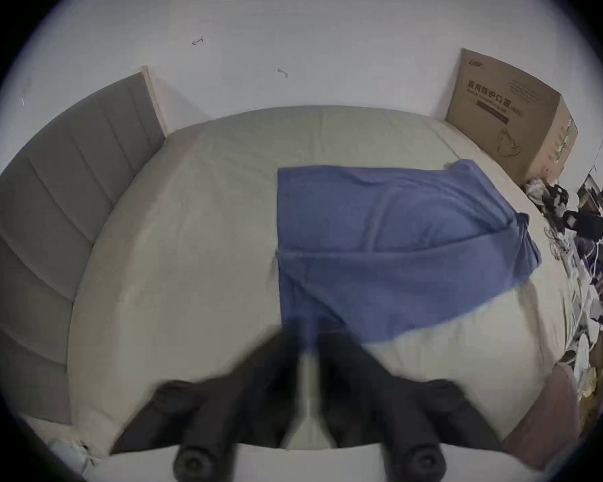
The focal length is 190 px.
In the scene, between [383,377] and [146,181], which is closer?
[383,377]

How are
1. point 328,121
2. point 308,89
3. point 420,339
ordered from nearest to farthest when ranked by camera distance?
point 420,339 < point 328,121 < point 308,89

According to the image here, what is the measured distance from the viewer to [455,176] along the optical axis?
1.241 feet

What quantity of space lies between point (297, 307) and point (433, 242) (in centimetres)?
24.7

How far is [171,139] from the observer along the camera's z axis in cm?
64.3

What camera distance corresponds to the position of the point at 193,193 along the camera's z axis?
0.377 m

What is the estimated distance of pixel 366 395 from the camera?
0.047 metres

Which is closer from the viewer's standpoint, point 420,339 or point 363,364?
point 363,364

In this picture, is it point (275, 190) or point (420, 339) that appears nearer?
point (420, 339)

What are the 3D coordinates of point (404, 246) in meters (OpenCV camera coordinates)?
(0.163, 0.009, 0.275)

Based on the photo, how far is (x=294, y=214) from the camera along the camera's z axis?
0.322 meters

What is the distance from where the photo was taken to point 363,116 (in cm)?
62.9

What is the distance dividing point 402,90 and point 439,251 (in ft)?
2.935

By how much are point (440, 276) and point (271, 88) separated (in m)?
0.894

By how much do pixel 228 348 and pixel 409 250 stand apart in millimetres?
292

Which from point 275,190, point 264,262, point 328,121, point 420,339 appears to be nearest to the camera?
point 420,339

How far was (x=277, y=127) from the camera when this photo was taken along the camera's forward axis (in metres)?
0.566

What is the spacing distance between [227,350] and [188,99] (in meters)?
0.973

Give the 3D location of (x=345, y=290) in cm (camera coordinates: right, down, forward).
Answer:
(5.7, 6.4, 23.9)

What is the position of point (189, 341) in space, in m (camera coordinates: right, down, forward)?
(-0.149, 0.133, 0.205)

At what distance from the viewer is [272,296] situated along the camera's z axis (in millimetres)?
241

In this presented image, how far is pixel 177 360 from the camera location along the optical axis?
188mm

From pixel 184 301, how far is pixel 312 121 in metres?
0.646
